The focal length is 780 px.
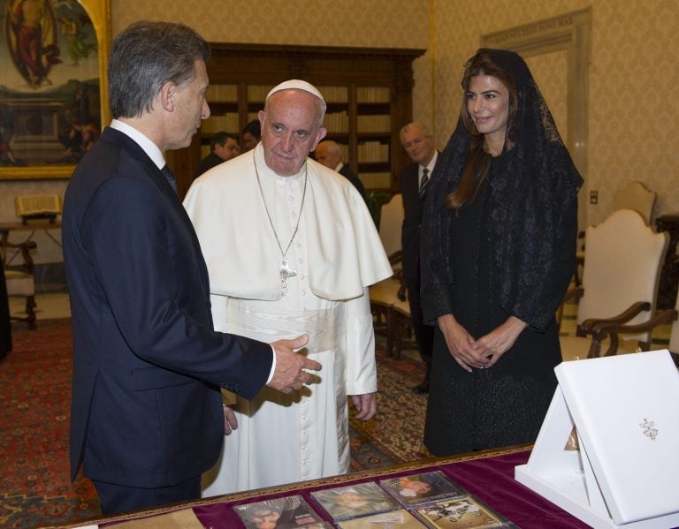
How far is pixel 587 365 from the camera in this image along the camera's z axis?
1565 mm

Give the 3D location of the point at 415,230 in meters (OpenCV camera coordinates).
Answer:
(0.54, -0.24, 5.54)

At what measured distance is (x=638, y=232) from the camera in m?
4.27

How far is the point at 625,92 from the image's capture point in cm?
859

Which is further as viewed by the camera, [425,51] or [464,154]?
[425,51]

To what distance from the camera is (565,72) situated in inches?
369

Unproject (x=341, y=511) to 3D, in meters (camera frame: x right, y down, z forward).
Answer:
(0.00, 0.49, 1.56)

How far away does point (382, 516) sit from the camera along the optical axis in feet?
5.05

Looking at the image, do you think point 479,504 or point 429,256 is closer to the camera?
point 479,504

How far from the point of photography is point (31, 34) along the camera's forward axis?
10656 mm

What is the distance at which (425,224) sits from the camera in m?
2.64

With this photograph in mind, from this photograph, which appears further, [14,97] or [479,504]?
[14,97]

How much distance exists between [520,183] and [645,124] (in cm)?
662

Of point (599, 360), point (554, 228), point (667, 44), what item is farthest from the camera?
point (667, 44)

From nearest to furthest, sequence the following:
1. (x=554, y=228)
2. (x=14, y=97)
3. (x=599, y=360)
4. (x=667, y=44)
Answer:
(x=599, y=360)
(x=554, y=228)
(x=667, y=44)
(x=14, y=97)

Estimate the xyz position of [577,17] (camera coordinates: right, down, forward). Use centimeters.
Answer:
(278, -289, 909)

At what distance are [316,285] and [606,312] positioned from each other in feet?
7.57

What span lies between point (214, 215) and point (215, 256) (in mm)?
152

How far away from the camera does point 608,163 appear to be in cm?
889

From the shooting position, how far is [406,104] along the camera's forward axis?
1183 cm

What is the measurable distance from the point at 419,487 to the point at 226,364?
0.51 metres

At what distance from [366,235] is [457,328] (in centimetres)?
59

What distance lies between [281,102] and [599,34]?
7355mm
